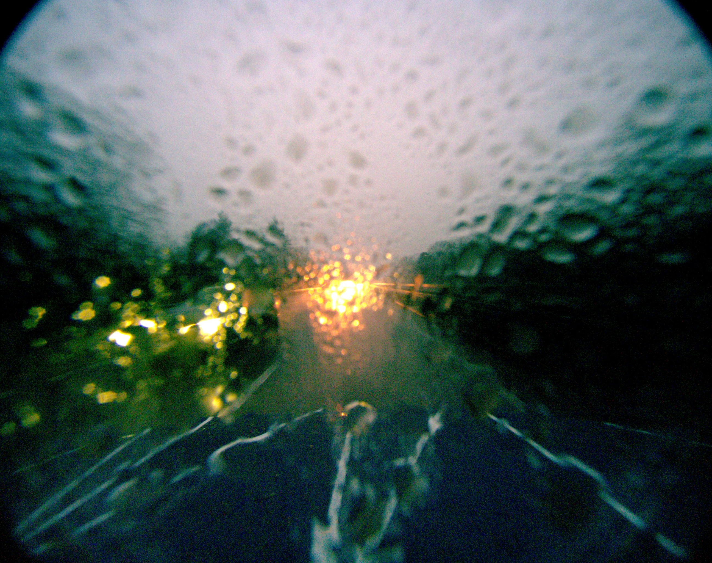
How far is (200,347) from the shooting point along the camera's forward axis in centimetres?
503

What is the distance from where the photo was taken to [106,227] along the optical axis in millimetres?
29147

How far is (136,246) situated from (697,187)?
209 ft

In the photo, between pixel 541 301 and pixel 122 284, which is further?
pixel 122 284

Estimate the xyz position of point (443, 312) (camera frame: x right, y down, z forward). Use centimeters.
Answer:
(379, 126, 1102)

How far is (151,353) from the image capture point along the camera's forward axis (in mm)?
4872

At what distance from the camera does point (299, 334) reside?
8466 mm

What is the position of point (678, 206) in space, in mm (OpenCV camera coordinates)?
(34137, -8230, 26610)

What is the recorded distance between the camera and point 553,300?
16.3 feet

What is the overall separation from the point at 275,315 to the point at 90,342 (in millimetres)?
6431

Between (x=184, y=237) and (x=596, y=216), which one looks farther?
(x=596, y=216)

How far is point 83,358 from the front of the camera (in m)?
6.31

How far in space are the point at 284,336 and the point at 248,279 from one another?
23638 mm

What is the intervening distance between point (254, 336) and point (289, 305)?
13144 millimetres

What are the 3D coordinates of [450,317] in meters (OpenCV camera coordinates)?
(3.64, 1.29, 9.81)

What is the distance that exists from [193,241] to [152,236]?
17.1 meters

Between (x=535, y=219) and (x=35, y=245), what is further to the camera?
(x=535, y=219)

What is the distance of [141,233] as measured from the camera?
3457cm

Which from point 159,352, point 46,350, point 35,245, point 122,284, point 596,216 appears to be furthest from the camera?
point 596,216

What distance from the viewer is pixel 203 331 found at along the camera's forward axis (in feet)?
16.9

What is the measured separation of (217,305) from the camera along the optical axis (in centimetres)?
743

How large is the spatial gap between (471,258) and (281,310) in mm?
61921

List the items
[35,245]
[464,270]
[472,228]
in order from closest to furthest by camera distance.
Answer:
[35,245]
[472,228]
[464,270]
